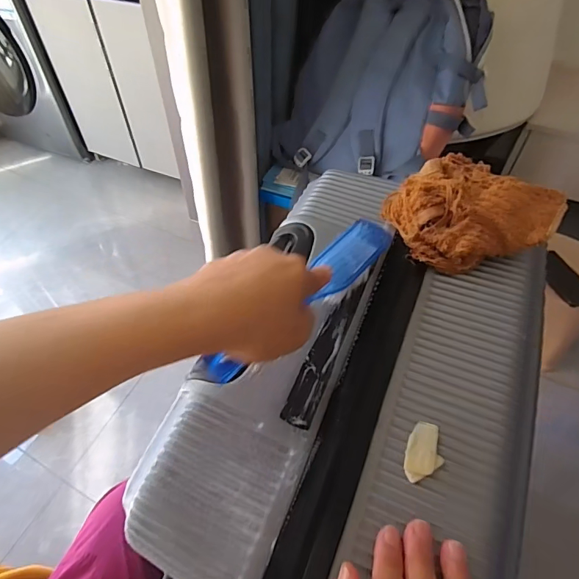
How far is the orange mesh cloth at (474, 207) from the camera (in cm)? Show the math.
Edge pixels: (382, 209), (566, 209)
Actual size ≈ 17.9 cm
Size in pixels = 566 - 382 = 184 px
Focal length ≈ 430 px
Distance = focal length * actual size / size in pixels = 430 * 17.9 / 184 = 41.8 cm
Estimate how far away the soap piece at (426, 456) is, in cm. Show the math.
Edge pixels: (420, 421), (420, 482)
Actual size ≈ 4.4 cm
Size in pixels = 482 - 421 = 61 px
Distance = focal length * actual size / size in pixels = 430 * 4.4 / 61 = 31.0 cm
